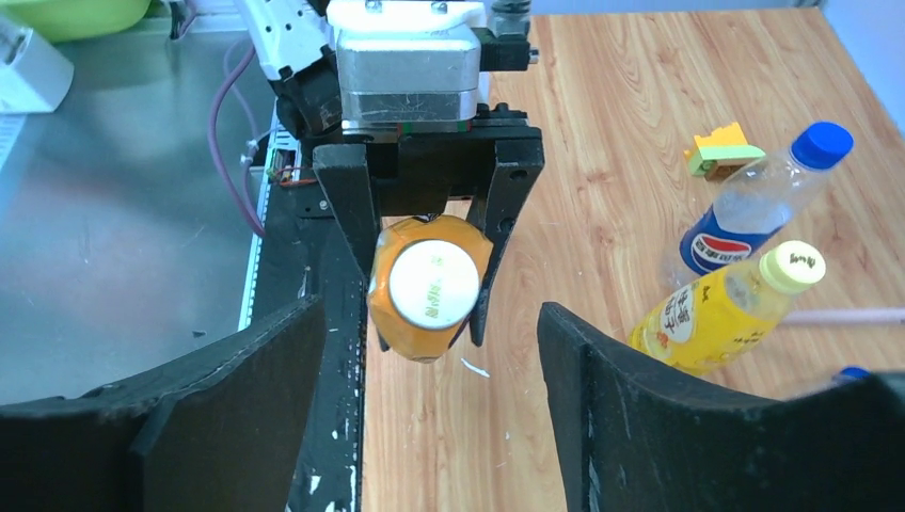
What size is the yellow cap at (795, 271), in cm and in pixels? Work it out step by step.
Real span ≈ 3.1 cm
Opposite edges: (778, 245), (807, 289)
Apparent span = √((807 - 778)² + (289 - 245)²) = 53 px
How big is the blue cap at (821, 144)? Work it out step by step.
Real span ≈ 3.0 cm
Opposite edges: (806, 129), (838, 162)
Apparent span = √((838 - 806)² + (162 - 129)²) = 46 px
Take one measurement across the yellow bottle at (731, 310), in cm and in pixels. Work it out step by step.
Real span ≈ 6.1 cm
Opposite edges: (709, 274), (754, 346)
Apparent span = √((754 - 709)² + (346 - 274)²) = 85 px
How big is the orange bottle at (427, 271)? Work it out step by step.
Real span ≈ 6.2 cm
Opposite edges: (405, 357), (442, 215)
Apparent span = √((442 - 405)² + (357 - 215)²) = 147 px
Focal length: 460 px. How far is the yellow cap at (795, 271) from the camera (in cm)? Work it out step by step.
Distance = focal length × real span / apparent span = 460 × 3.1 / 53 = 26.9 cm
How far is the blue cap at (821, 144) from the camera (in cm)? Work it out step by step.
Distance = focal length × real span / apparent span = 460 × 3.0 / 46 = 30.0 cm
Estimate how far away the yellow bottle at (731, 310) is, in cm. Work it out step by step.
Distance = focal length × real span / apparent span = 460 × 6.1 / 85 = 33.0 cm
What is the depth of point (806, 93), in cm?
64.6
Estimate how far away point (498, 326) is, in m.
0.486
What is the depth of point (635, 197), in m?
0.562
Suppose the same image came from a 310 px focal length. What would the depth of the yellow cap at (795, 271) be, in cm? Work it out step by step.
Distance = focal length × real span / apparent span = 310 × 3.1 / 53 = 18.1 cm
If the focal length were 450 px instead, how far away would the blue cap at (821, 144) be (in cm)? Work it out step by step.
Distance = focal length × real span / apparent span = 450 × 3.0 / 46 = 29.3 cm
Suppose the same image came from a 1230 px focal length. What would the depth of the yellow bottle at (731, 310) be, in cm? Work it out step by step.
Distance = focal length × real span / apparent span = 1230 × 6.1 / 85 = 88.3 cm
